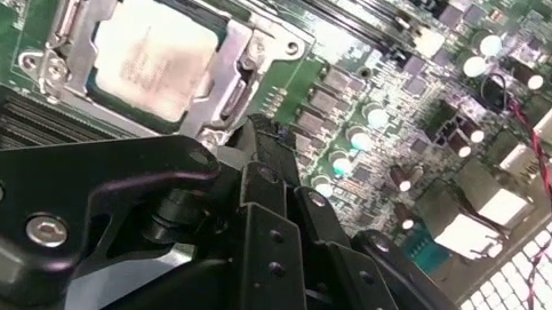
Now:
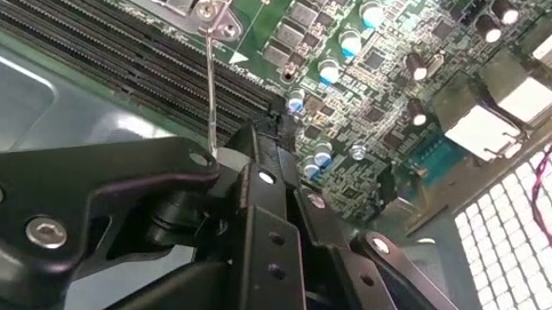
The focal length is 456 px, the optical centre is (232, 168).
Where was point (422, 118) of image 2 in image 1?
[409, 223]
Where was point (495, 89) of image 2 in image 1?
[470, 192]
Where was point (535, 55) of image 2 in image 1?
[502, 166]
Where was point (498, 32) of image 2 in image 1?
[469, 148]
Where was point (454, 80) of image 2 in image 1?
[433, 186]
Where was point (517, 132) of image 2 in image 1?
[496, 233]
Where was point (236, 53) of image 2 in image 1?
hidden
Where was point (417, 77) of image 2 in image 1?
[403, 188]
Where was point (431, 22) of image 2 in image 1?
[409, 140]
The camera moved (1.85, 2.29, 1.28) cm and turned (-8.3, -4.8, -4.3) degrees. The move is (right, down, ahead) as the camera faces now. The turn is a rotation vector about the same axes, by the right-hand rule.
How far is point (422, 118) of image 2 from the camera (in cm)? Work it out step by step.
Match in image 1: (409, 223)
Lens distortion: small
Corrected for the turn = (409, 223) rotated by (8.3, 4.8, 4.3) degrees = (450, 172)
Parallax in y = 172 − 118 = 54 px
Pixels from centre = 172 − 168 = 4 px
Depth = (focal length × move down − pixels from centre × move ahead) ÷ parallax = (456 × 2.29 − 4 × 1.28) ÷ 54 = (1044.24 − 5.12) ÷ 54 = 1039.12 ÷ 54 = 19.2 cm
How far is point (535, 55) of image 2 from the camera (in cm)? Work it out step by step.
Match in image 1: (502, 166)
Lens distortion: small
Corrected for the turn = (502, 166) rotated by (8.3, 4.8, 4.3) degrees = (561, 121)
Parallax in y = 121 − 55 = 66 px
Pixels from centre = 121 − 168 = -47 px
Depth = (focal length × move down − pixels from centre × move ahead) ÷ parallax = (456 × 2.29 − (-47) × 1.28) ÷ 66 = (1044.24 − (-60.16)) ÷ 66 = 1104.4 ÷ 66 = 16.7 cm
